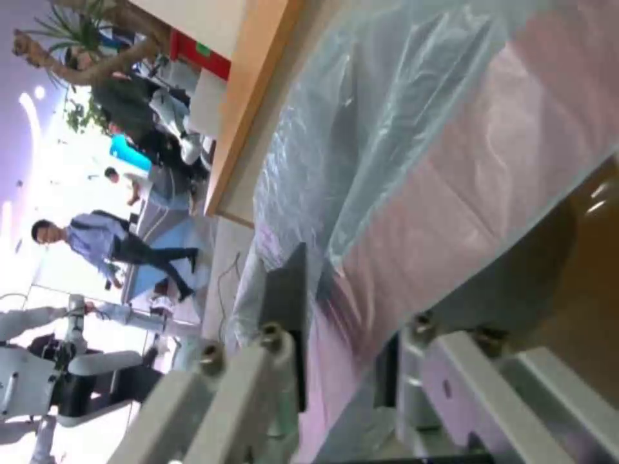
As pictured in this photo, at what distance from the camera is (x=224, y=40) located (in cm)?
67.5

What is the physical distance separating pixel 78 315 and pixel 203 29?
5.526 feet

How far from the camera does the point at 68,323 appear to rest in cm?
170.5

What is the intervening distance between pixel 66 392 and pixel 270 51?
6.374 ft

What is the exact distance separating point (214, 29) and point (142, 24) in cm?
66.6

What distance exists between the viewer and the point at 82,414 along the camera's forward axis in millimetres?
1702

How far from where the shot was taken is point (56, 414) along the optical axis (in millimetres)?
1586

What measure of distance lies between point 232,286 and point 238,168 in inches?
66.32

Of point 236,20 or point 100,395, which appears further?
point 100,395

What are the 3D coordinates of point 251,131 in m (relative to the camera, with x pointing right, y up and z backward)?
(-0.075, 0.097, -0.399)

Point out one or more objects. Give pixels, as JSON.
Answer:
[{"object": "pink band", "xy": [452, 192]}]

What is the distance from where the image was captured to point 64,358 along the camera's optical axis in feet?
5.129

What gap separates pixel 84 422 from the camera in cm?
172.9

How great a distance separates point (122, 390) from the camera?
1978 mm

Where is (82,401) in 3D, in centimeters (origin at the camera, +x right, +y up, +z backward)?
(-124.8, -68.7, -169.1)

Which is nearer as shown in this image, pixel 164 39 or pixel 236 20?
pixel 236 20

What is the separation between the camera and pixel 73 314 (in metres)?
1.739

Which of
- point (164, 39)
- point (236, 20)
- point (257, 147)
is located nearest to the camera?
point (257, 147)
